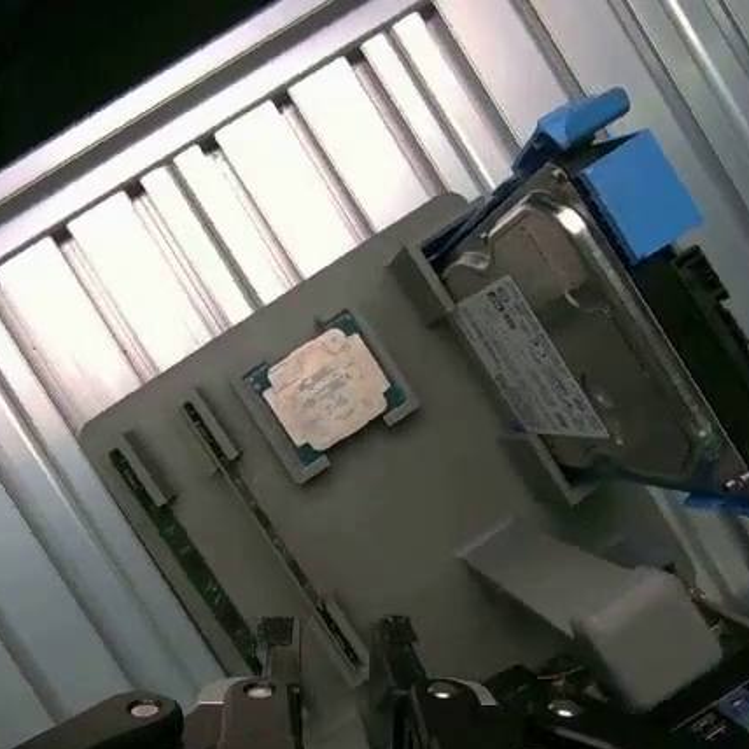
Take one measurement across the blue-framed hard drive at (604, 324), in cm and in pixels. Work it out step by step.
True span ≈ 10.5 cm
Endpoints: (518, 159), (691, 491)
Span in the image = √((691 - 518)² + (491 - 159)²) = 374 px
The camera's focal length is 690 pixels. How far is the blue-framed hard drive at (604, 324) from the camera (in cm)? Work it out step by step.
Distance from the camera = focal length × true span / span in the image = 690 × 10.5 / 374 = 19.4 cm
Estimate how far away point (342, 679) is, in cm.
31.1
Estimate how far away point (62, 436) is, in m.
0.314
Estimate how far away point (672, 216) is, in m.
0.162
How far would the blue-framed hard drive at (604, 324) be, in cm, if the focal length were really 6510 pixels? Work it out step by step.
Distance from the camera = focal length × true span / span in the image = 6510 × 10.5 / 374 = 182.8 cm
